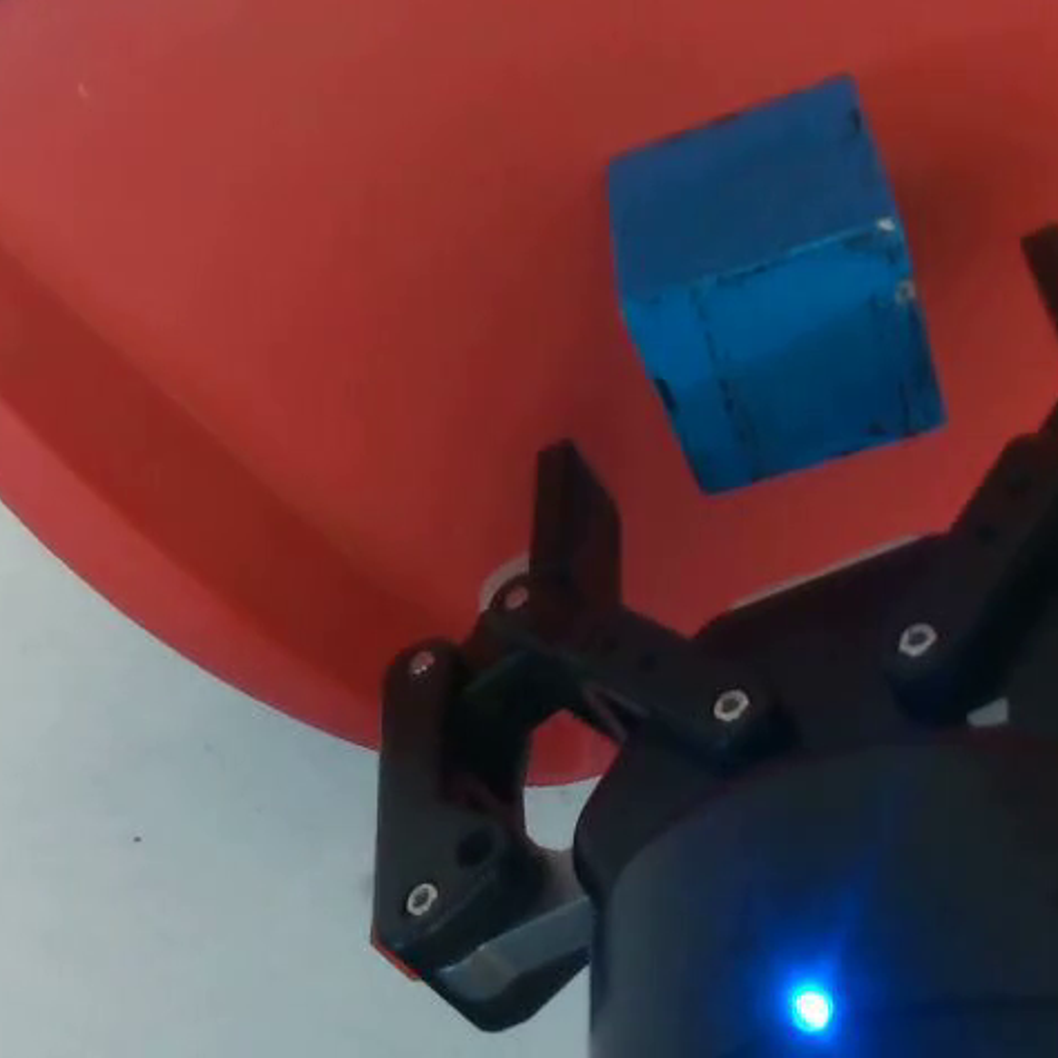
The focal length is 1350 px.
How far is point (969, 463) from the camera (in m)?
0.329
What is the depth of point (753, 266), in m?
0.223
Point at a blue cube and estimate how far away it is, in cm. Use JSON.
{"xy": [760, 244], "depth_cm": 22.6}
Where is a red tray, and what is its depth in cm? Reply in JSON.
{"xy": [255, 304], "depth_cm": 29.0}
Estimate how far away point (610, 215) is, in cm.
25.0
